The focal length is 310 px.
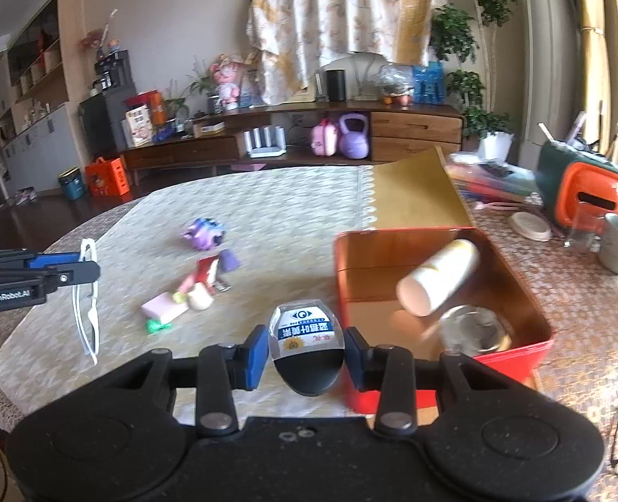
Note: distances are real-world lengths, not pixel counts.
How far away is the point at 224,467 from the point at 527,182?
64.8 cm

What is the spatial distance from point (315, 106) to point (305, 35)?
19.30 inches

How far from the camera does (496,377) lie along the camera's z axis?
6.7cm

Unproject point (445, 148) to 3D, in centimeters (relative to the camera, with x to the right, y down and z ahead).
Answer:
(75.6, -57.0, 150.6)

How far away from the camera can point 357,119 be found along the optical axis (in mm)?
1648

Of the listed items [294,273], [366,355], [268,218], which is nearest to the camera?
[366,355]

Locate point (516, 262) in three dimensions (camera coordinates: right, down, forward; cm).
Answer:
(30.1, 1.5, 36.9)

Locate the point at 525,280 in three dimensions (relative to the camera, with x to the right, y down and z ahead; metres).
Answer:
(0.294, 0.037, 0.338)

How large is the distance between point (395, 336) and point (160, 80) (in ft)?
8.760

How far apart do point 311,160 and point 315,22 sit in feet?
2.952

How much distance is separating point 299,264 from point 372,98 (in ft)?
5.785

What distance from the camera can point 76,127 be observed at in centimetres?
218.7

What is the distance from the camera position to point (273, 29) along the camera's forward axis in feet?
5.062

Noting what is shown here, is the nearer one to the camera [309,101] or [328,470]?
[328,470]

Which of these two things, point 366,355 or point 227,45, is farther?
point 227,45

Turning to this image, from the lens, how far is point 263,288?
0.371 m

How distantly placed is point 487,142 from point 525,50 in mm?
641

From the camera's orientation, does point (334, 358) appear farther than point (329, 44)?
No

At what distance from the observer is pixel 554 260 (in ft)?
1.183

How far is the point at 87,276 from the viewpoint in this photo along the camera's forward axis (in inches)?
8.09

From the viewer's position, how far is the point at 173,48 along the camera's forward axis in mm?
1857

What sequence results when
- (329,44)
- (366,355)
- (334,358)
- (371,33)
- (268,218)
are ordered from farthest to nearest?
1. (329,44)
2. (371,33)
3. (268,218)
4. (334,358)
5. (366,355)

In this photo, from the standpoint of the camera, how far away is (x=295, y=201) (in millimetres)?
564
